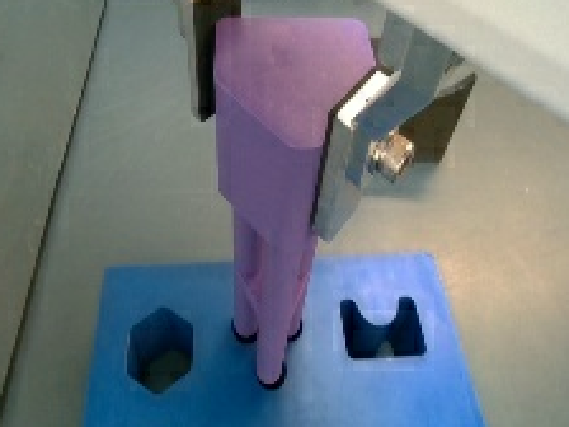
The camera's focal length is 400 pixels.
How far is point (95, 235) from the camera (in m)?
0.341
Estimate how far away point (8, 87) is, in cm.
33.8
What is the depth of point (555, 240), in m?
0.345
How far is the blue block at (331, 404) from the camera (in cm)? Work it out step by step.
Real span ~ 22.5 cm
Opposite edges: (87, 404), (476, 404)
Span in the image = 476 - 87 = 389 px
Distance from the camera = focal length * real span / span in the image = 400 * 22.5 / 389 = 23.1 cm
